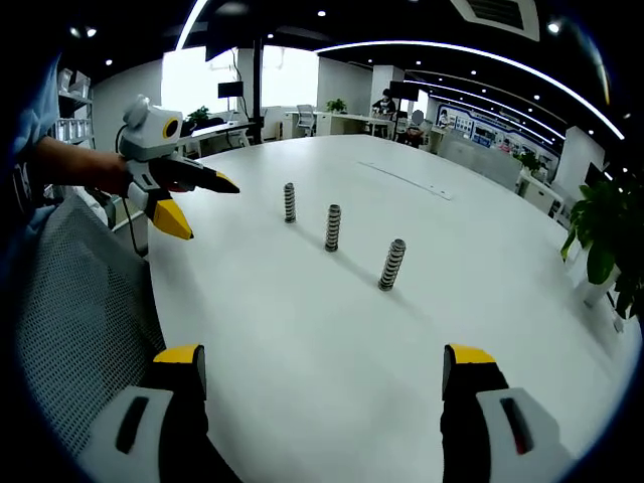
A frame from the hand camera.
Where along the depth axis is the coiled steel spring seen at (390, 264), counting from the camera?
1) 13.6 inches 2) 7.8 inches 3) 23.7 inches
2)

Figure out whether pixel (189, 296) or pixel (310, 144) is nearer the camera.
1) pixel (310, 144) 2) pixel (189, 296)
2)

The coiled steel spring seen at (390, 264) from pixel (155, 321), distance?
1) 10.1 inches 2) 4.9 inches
1)

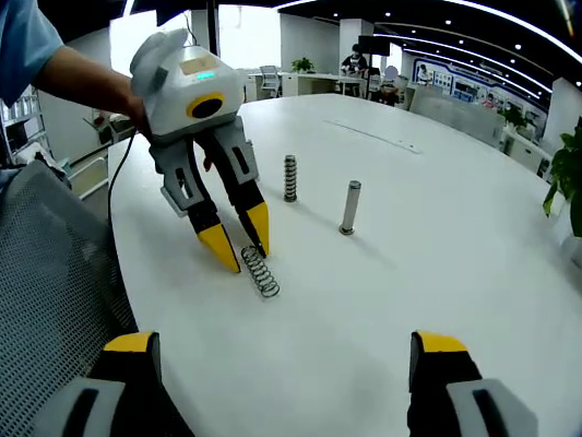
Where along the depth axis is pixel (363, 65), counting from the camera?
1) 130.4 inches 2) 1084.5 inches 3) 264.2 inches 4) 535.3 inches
1)

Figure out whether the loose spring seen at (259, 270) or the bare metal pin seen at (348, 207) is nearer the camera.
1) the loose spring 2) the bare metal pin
1)

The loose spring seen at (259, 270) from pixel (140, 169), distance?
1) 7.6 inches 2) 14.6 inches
2)

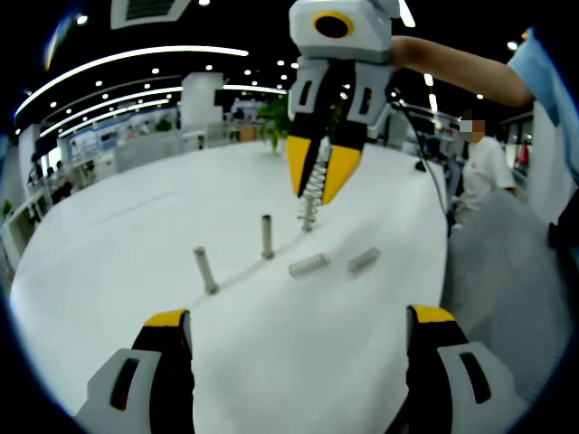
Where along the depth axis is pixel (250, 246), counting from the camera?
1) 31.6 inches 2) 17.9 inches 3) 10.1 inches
3)

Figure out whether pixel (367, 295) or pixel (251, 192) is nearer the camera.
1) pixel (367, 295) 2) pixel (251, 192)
1)

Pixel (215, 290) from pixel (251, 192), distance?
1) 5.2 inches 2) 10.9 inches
2)

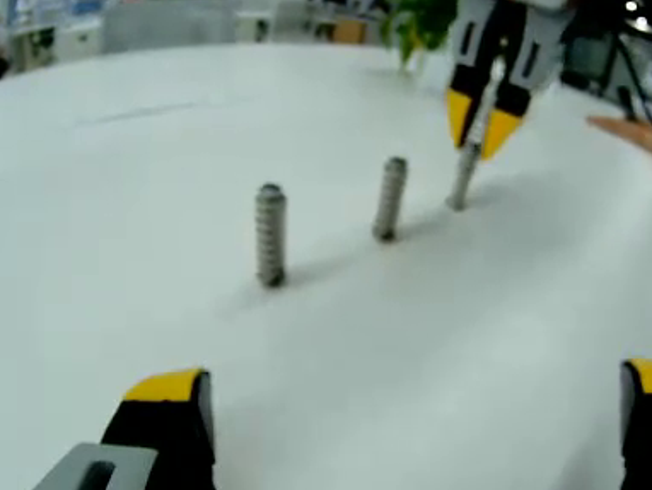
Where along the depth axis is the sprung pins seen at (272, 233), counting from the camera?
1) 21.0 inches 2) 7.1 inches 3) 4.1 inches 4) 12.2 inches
2)

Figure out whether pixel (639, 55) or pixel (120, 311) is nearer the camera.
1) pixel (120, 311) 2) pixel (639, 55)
1)

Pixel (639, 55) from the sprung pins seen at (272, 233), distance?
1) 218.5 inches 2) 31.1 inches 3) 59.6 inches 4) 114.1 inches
1)

